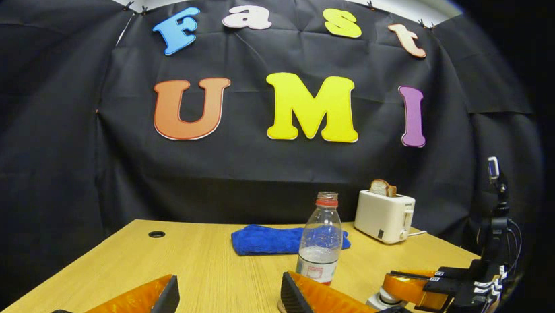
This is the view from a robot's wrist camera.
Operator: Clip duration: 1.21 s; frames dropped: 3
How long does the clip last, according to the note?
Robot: 1.21 s
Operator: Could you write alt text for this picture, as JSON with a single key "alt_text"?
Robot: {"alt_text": "A wooden table with household items on it, in front of a black backdrop decorated with colourful letters."}
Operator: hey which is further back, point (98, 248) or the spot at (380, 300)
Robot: point (98, 248)
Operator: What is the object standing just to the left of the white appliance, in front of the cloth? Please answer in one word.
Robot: Bottle
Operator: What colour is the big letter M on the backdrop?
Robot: The big letter M is yellow.
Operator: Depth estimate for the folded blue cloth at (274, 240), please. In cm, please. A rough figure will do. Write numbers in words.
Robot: fifty-two centimetres
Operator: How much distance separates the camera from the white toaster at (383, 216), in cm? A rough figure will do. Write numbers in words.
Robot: sixty-one centimetres
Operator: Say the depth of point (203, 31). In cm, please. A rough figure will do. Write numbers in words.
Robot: seventy-seven centimetres
